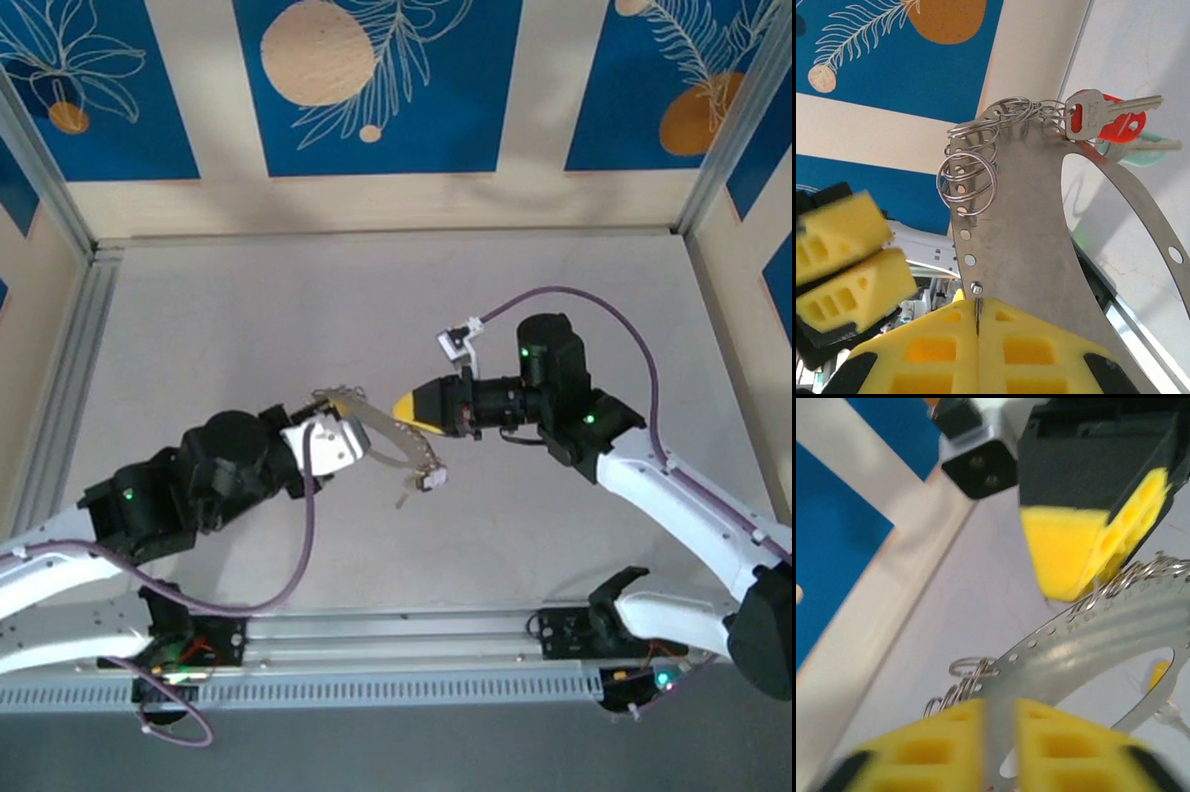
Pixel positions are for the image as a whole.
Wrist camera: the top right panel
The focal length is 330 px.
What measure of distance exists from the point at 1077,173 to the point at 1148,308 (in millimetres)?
238

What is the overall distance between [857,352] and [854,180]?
0.696 meters

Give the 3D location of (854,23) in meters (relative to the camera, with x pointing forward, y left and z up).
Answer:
(0.571, 0.248, 0.311)

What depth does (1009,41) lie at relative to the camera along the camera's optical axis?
649 mm

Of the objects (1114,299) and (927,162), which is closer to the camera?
(1114,299)

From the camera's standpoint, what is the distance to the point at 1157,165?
389 mm

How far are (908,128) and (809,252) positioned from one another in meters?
0.567

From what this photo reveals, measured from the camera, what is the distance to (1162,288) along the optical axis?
0.359 m

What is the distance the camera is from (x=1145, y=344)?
369 millimetres

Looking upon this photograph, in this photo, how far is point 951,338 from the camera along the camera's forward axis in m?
0.070

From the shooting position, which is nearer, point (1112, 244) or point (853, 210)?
point (853, 210)

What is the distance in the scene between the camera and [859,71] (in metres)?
0.607

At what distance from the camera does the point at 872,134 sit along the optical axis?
0.664m

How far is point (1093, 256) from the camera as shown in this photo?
47.3 cm

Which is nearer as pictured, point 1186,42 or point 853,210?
point 853,210

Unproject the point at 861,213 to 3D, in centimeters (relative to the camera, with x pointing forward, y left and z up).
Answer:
(14.1, 5.8, -0.7)

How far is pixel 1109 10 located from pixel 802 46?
1.731 feet
